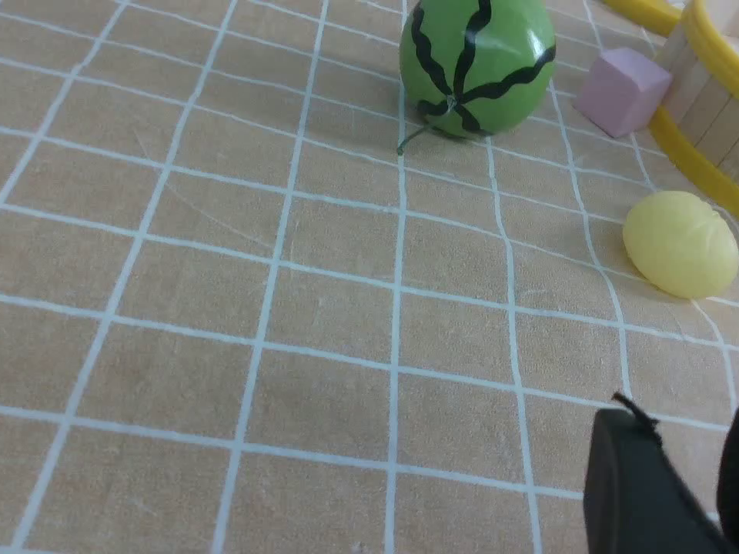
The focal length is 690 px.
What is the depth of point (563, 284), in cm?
30.1
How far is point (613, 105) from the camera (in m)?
0.40
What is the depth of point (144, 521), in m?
0.18
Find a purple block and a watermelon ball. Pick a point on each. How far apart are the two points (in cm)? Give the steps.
Purple block: pixel (627, 83), depth ≈ 38.6 cm
Watermelon ball: pixel (476, 43), depth ≈ 30.1 cm
Gap across the image ≈ 9.1 cm
Depth gap = 38.6 - 30.1 = 8.5 cm
Distance = √(gap across the image² + depth gap²) = √(9.1² + 8.5²) = 12.5 cm
